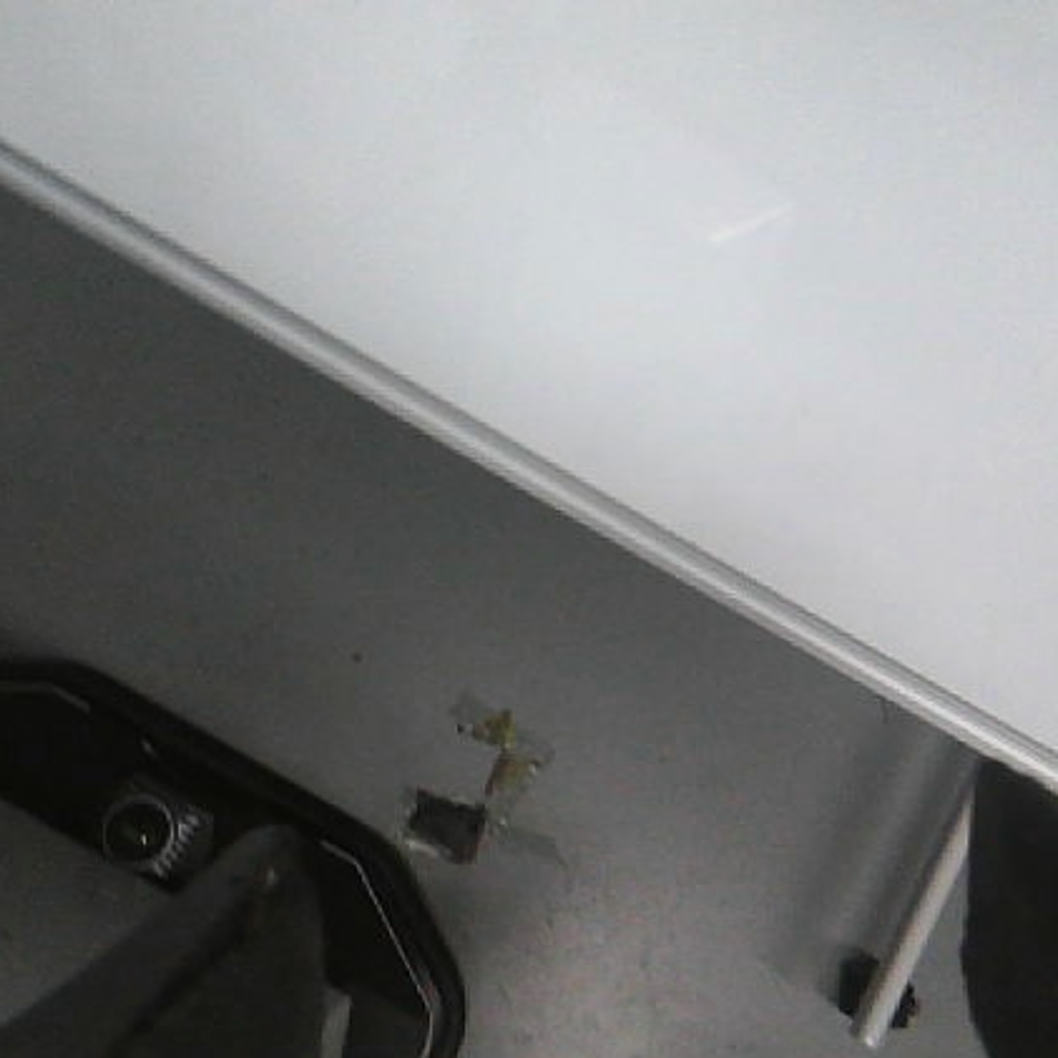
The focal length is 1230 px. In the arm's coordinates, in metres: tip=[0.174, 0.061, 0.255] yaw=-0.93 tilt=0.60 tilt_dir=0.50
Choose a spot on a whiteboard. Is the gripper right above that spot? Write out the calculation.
Whiteboard: pixel (991, 338)
Where the gripper would land: (546, 873)
Error right in the image ≈ 0.116 m
Error up in the image ≈ 0.148 m
Image right, in the arm's axes = (cos(yaw), sin(yaw)) = (cos(-0.93), sin(-0.93)) = (0.598, -0.802)
Image up, in the arm's axes = (-sin(yaw), cos(yaw)) = (0.802, 0.598)
Move = error right × image right + error up × image up = 0.116 × (0.598, -0.802) + 0.148 × (0.802, 0.598) = (0.188, -0.005) m
Goal = tip + move = (0.174, 0.061) + (0.188, -0.005) = (0.362, 0.056) m
Distance to move = √(0.188² + (-0.005)²) = 0.188 m
Lined up (within 0.02 m)? 0.188 ≥ 0.02, so no
